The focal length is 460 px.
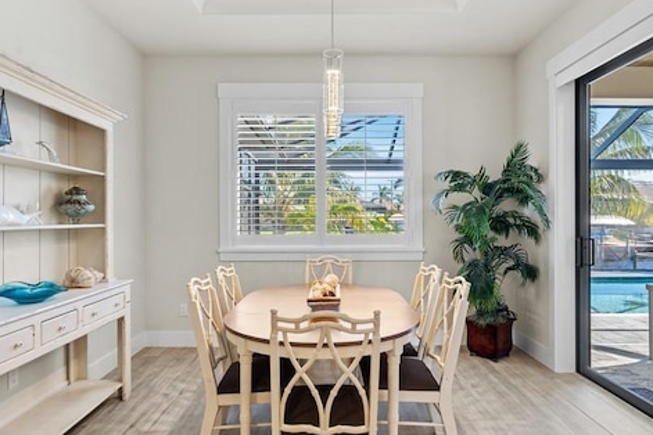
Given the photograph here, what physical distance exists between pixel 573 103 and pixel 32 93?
382 cm

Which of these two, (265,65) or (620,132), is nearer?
(620,132)

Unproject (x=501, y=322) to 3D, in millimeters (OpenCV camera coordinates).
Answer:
(1535, 918, 4086)

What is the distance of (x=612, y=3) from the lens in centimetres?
305

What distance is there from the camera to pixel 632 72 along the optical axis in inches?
123

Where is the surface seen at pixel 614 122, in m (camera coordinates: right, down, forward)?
(2.08, -0.69, 3.35)

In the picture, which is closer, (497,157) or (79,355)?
(79,355)

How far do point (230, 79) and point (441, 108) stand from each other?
2.10 meters

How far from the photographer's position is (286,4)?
3.64 meters

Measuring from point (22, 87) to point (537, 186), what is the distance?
3834 millimetres

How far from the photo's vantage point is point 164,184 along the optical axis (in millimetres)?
4572

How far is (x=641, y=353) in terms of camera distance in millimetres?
3124

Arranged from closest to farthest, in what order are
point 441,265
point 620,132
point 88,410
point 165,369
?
point 88,410 → point 620,132 → point 165,369 → point 441,265

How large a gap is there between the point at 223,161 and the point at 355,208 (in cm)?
138

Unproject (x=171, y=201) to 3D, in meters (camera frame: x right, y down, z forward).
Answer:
(-1.54, -0.16, 4.58)

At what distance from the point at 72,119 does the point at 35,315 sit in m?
1.64

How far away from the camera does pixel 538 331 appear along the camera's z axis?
4085mm

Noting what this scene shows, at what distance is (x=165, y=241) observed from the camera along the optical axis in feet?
15.0

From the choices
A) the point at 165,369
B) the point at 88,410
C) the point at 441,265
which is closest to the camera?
the point at 88,410

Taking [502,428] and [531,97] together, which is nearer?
[502,428]

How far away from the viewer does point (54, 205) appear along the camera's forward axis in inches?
124

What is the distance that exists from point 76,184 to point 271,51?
217 centimetres

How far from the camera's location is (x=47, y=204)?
307 centimetres
